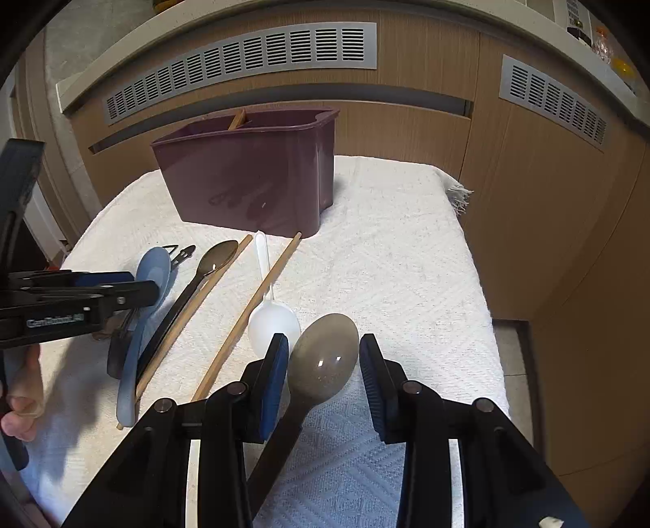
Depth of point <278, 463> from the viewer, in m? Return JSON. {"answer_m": 0.099}
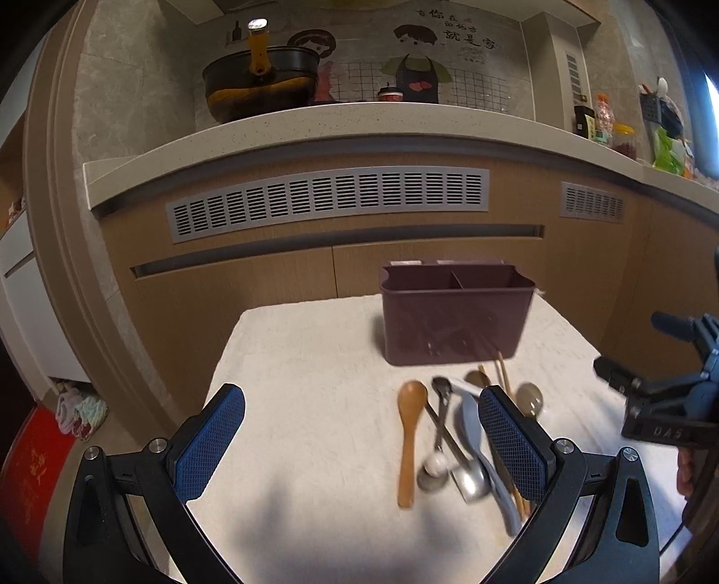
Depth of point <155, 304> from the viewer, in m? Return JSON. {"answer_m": 0.475}
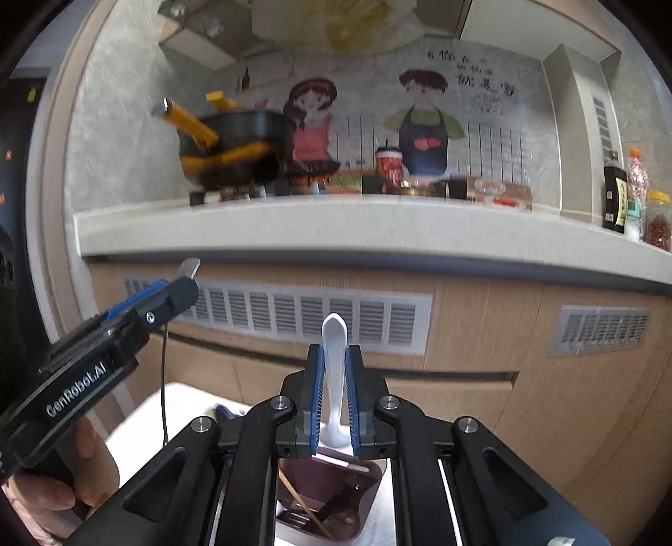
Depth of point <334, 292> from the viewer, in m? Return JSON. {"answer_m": 0.309}
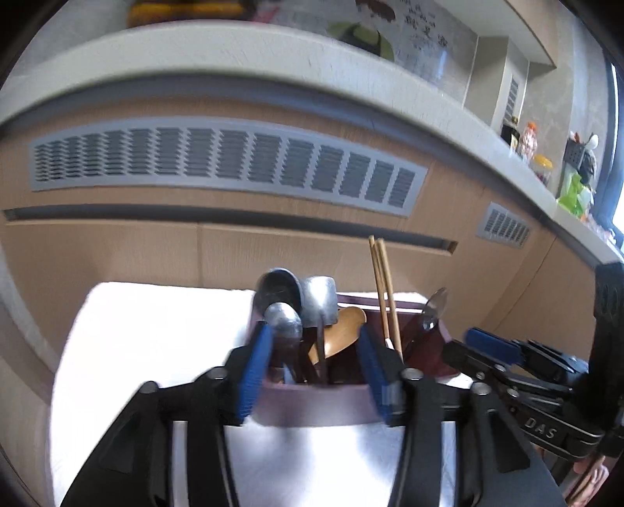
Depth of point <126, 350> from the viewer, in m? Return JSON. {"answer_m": 0.194}
